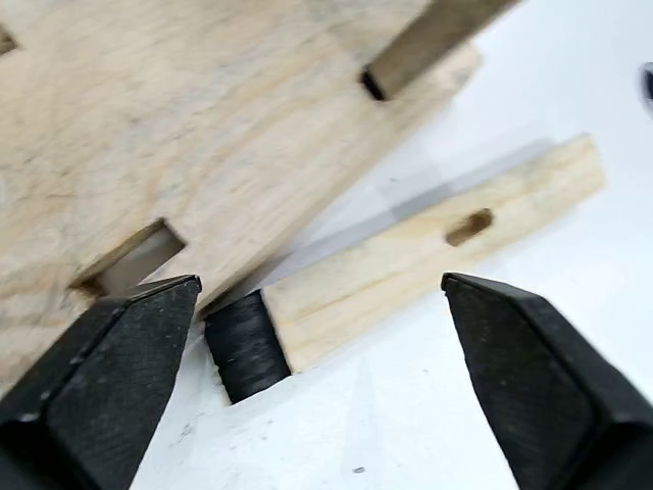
Operator: What distance separates the surface at <14, 301> from the camera? Use centimetres.
Robot: The camera is 10.2 cm from the surface at <14, 301>.
Operator: How much distance separates the camera from the surface at <549, 213>? Use centimetres.
Robot: 16.3 cm, roughly.
Operator: distance camera the surface at <306, 212>
Use centimetres.
Robot: Roughly 12.9 cm.
Operator: How much distance separates the camera from the surface at <272, 33>? Use centimetres.
Robot: Depth: 12.9 cm.
Operator: How far does the surface at <168, 117> sit from the surface at <305, 194>? Use centimetres.
Robot: Estimated: 5.8 cm.
Operator: So how far away from us is the surface at <168, 117> in this picture? Use centimetres.
Robot: The camera is 11.7 cm from the surface at <168, 117>.
